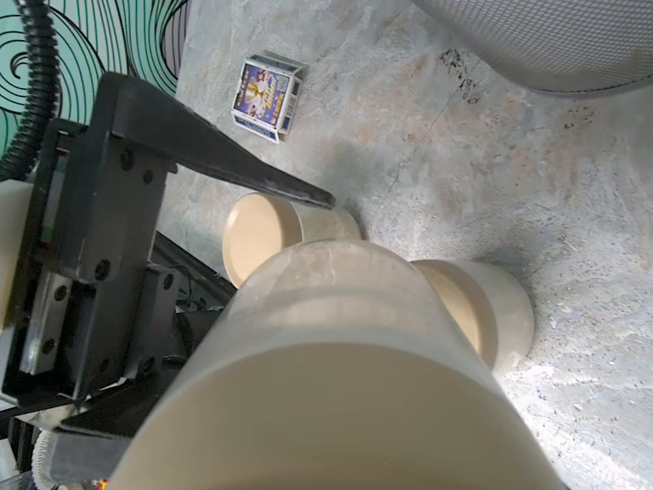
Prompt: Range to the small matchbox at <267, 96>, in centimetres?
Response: 49.4cm

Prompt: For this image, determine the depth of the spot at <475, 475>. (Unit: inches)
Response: 2.0in

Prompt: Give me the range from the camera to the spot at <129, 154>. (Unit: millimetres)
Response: 154mm

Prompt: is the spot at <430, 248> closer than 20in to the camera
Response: yes

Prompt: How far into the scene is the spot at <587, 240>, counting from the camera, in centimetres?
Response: 27.9cm

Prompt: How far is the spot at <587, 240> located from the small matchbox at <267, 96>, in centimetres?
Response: 37.0cm

